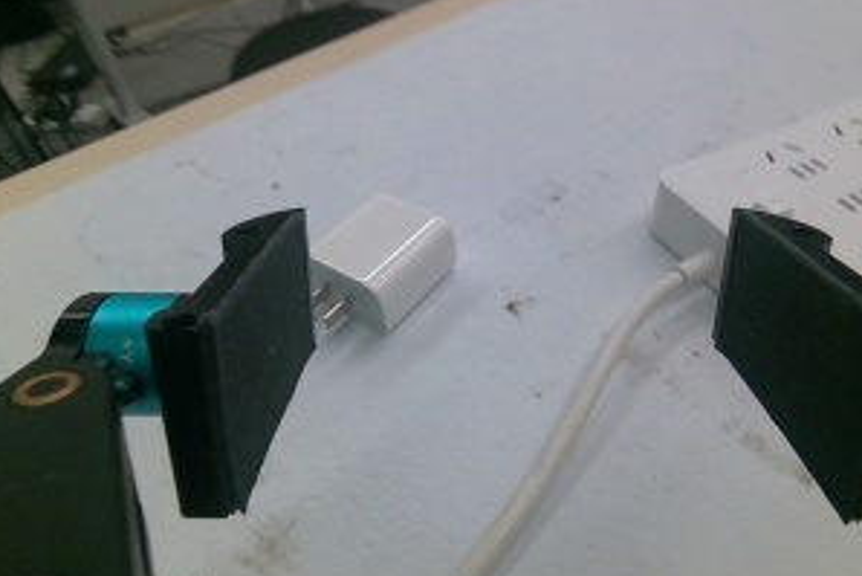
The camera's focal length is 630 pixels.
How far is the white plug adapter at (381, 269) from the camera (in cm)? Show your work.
Real size ≈ 4.6 cm
Edge pixels: (338, 227), (416, 304)
Apparent size = sqrt((416 - 338)^2 + (304 - 227)^2) = 110 px
Distance = focal length * real size / apparent size = 630 * 4.6 / 110 = 26.3 cm
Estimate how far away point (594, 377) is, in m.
0.22
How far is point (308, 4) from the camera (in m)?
1.90
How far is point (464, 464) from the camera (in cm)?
21.3
